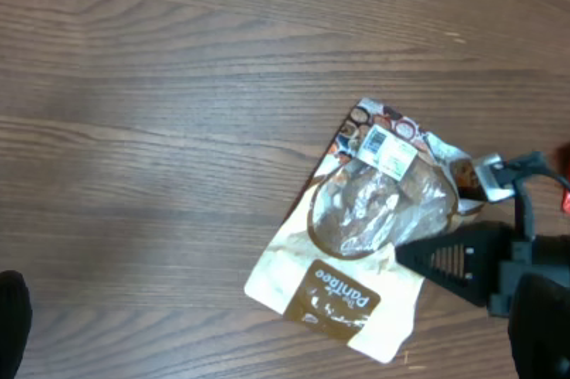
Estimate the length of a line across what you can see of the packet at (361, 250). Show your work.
Real size ≈ 24.1 cm
Opposite edges: (314, 330), (432, 135)
Apparent size = sqrt((432 - 314)^2 + (330 - 135)^2) = 228 px
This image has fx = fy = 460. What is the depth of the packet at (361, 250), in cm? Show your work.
Distance = focal length * real size / apparent size = 460 * 24.1 / 228 = 48.6 cm
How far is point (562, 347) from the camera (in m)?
0.074
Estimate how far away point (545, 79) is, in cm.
55.7
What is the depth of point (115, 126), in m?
0.415
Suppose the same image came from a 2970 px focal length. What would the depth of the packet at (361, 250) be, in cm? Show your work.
Distance = focal length * real size / apparent size = 2970 * 24.1 / 228 = 313.9 cm
